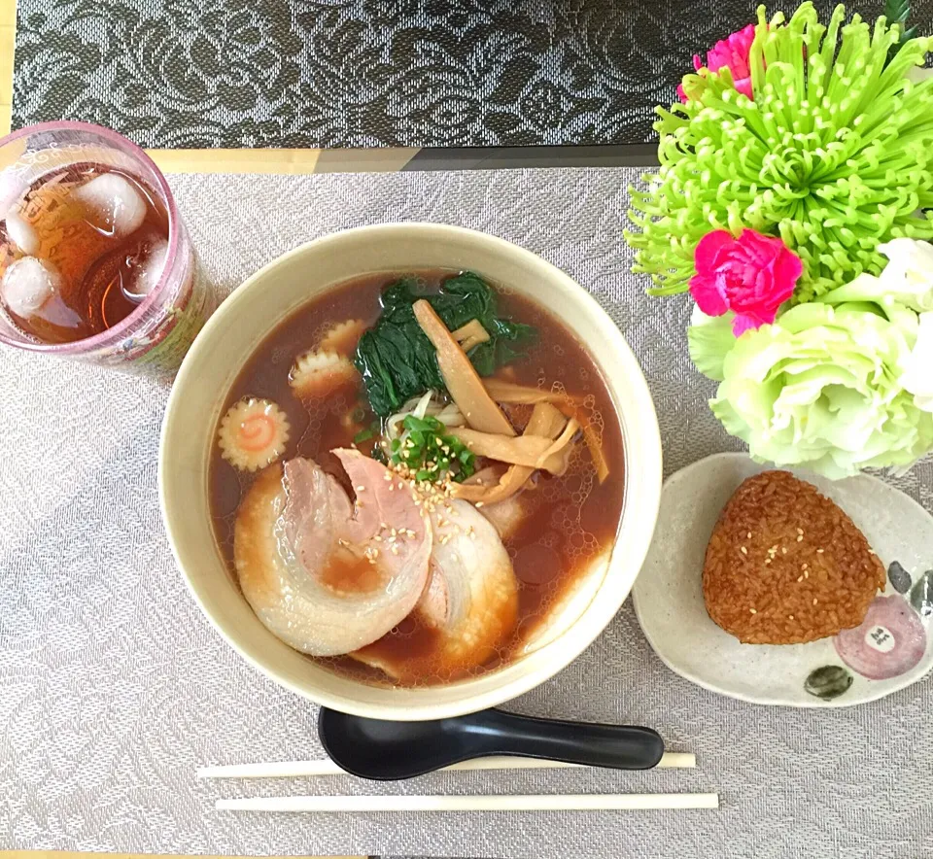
[request] How far away from the viewer does the grilled rice ball at (786, 565) sit?
[reply] 0.478m
[request] Check which of point (853, 13) and the ice cube at (113, 204) is farther from the camera.
[reply] point (853, 13)
[request] What depth does the camera see the pair of chopsticks at (454, 803) at?
[reply] 0.488m
[request] what is distance between the pair of chopsticks at (454, 803) and the white ceramic bowl at (283, 301)
[reply] 0.230m
